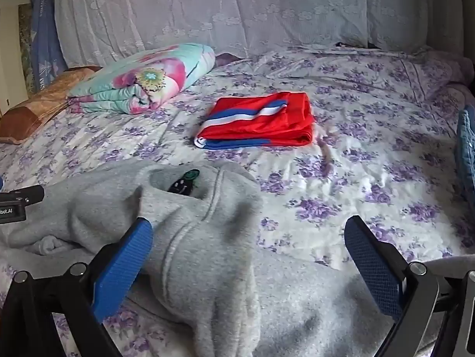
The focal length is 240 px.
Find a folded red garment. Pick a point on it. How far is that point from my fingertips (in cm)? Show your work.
Where the fingertips would meet: at (251, 216), depth ≈ 12.9 cm
Folded red garment: at (260, 120), depth ≈ 45.1 cm
Ahead = object depth − fingertip depth = 45.1 − 12.9 = 32.2 cm
Right of the fingertips ≈ 2.0 cm
Down from the fingertips ≈ -9.4 cm
Distance = √(ahead² + right² + down²) = √(32.2² + 2.0² + (-9.4)²) = 33.6 cm
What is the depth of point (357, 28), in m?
0.682
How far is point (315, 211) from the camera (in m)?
0.288
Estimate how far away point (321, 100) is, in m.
0.607
